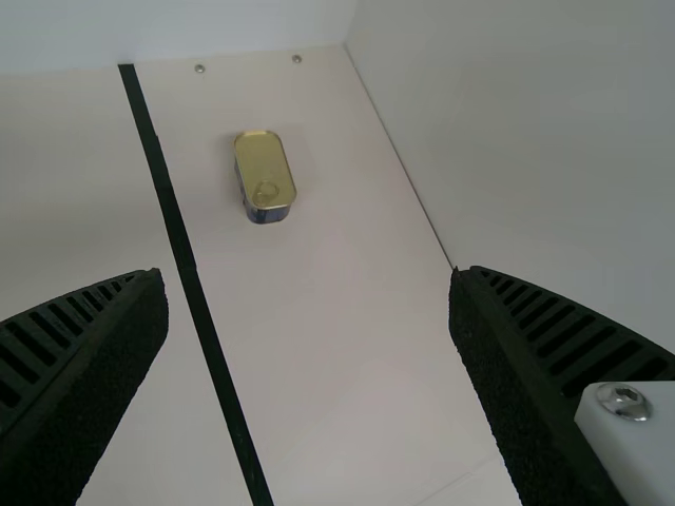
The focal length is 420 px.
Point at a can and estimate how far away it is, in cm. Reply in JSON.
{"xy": [261, 163], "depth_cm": 46.9}
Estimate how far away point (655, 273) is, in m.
0.33
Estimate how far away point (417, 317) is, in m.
0.50
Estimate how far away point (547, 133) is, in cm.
37.8
